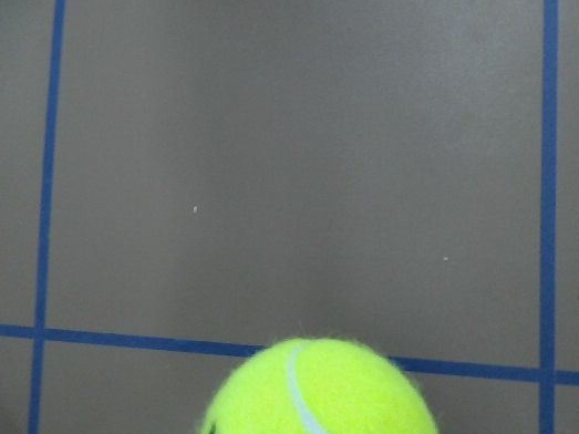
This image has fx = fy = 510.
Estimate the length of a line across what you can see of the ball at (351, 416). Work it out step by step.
Actual size ≈ 5.8 cm
Edges: (204, 416), (432, 416)
Apparent size = 432 - 204 = 228 px
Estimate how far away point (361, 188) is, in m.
0.390
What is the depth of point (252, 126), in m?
0.410
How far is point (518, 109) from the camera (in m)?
0.374
